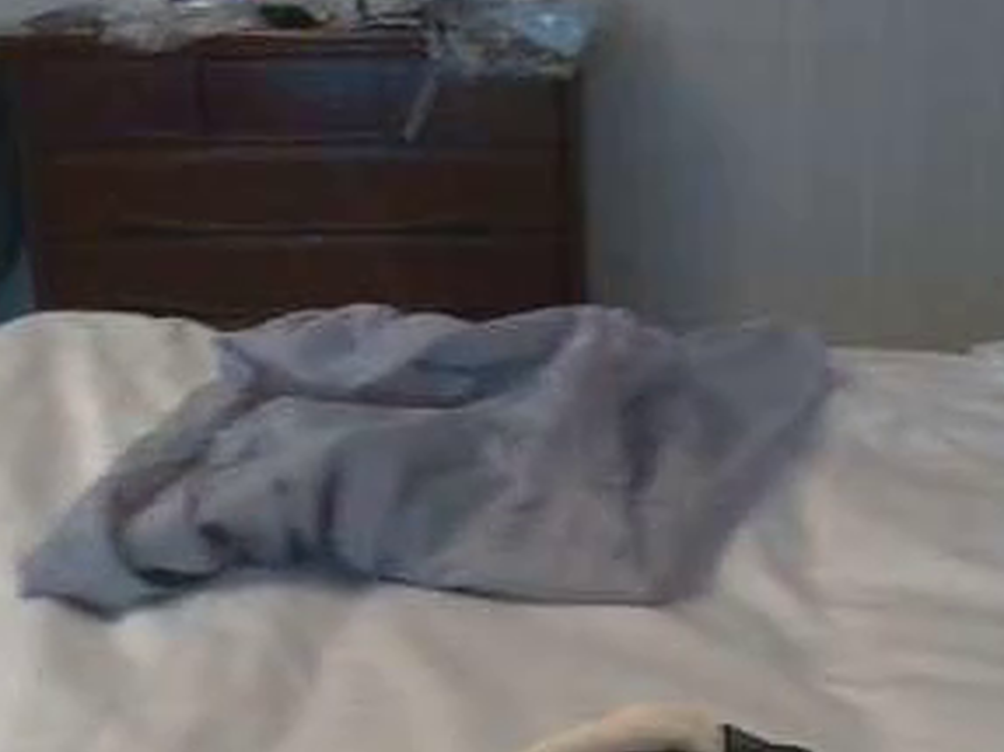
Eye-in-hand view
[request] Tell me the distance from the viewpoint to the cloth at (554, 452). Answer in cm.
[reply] 89.2cm or so.
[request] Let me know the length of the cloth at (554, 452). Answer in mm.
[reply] Somewhere around 489mm.
